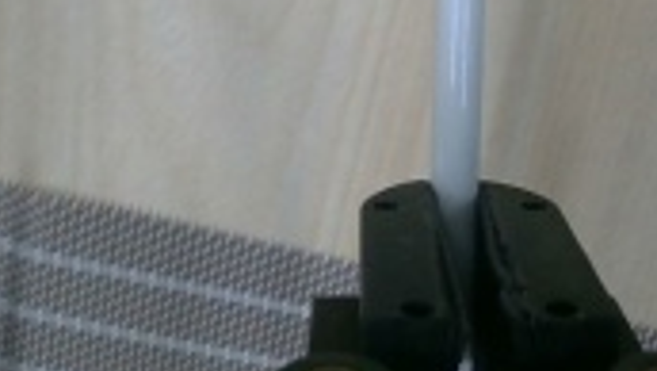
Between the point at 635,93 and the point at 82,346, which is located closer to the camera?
the point at 635,93

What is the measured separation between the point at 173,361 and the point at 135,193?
37 millimetres

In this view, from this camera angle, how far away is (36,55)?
165 mm

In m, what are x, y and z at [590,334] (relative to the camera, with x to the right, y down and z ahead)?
(0.024, 0.014, 0.075)

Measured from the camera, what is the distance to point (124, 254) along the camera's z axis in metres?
0.172

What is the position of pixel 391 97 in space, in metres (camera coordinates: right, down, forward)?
(0.012, -0.017, 0.158)

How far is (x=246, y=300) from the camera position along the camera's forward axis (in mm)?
171

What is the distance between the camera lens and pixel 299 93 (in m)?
0.160

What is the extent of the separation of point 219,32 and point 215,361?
68mm

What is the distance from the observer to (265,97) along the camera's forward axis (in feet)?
0.529

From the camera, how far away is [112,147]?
0.167 metres

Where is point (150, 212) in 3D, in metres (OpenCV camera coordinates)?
(-0.035, 0.005, 0.169)

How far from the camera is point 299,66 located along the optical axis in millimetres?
159

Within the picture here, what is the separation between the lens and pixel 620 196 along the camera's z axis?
15.8 centimetres

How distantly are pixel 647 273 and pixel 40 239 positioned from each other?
122 millimetres

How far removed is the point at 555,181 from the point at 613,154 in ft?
0.039

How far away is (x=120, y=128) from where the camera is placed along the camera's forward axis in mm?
166

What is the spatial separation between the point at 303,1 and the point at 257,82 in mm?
18
